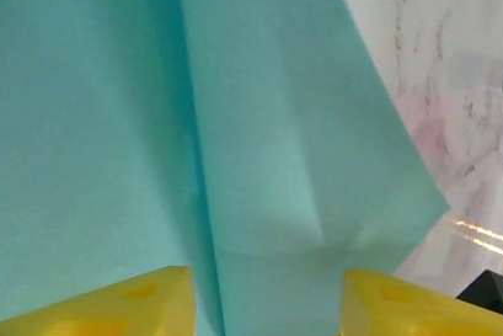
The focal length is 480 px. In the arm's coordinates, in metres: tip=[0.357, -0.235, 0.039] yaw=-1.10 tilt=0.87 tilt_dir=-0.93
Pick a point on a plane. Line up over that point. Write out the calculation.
Plane: at (58, 96)
Spot straight below the gripper: (177, 240)
Gap right in the picture ≈ -0.023 m
Gap up in the picture ≈ 0.040 m
Picture right, in the arm's axes = (cos(yaw), sin(yaw)) = (cos(-1.10), sin(-1.10)) = (0.454, -0.891)
Picture up, in the arm's axes = (-sin(yaw), cos(yaw)) = (0.891, 0.454)
Move = gap right × picture right + gap up × picture up = -0.023 × (0.454, -0.891) + 0.040 × (0.891, 0.454) = (0.025, 0.039) m
Goal = tip + move = (0.357, -0.235) + (0.025, 0.039) = (0.382, -0.196) m
Length of the move = √(0.025² + 0.039²) = 0.046 m
Lined up already (within 0.02 m)? 0.046 ≥ 0.02, so no
